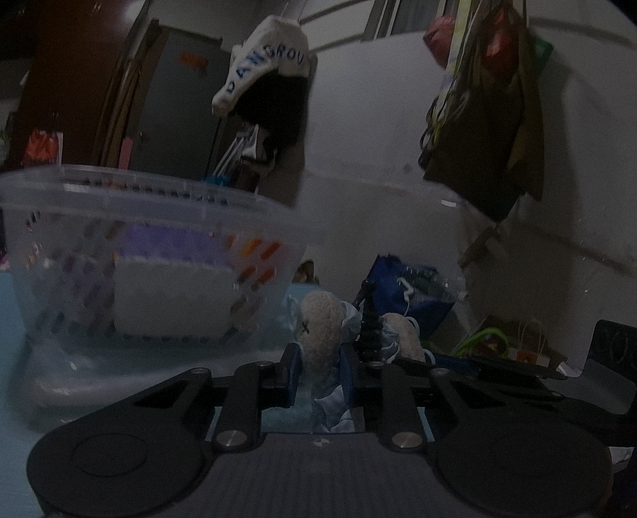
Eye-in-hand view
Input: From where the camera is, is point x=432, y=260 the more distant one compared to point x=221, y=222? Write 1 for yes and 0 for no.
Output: 1
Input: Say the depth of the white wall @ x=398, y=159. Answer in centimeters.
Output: 91.1 cm
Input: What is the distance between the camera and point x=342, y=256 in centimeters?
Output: 110.5 cm
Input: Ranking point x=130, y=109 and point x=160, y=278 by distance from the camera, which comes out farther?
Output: point x=130, y=109
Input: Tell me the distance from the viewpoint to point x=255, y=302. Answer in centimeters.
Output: 24.9 cm
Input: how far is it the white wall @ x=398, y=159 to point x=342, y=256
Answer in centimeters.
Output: 40.9 cm
